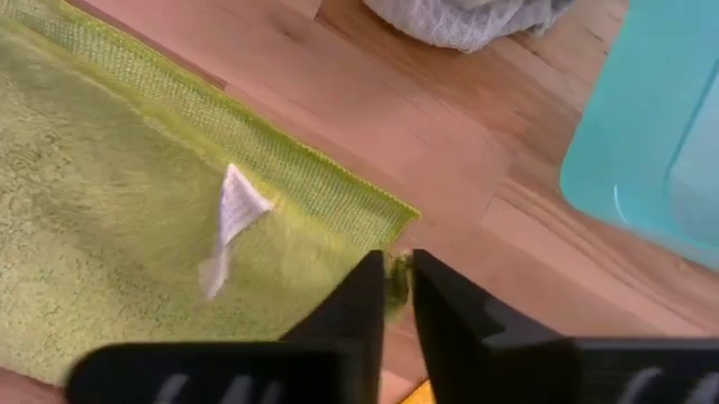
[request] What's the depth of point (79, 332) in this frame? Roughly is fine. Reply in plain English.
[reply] Close to 162 mm.
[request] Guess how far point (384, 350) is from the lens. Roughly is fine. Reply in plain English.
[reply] 182 mm from the camera.
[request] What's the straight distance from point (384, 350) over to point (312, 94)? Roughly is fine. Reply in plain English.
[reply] 130 mm or so.
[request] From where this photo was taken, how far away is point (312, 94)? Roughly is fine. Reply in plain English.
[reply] Estimated at 168 mm.
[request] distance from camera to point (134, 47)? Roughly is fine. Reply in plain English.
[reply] 156 mm, roughly.
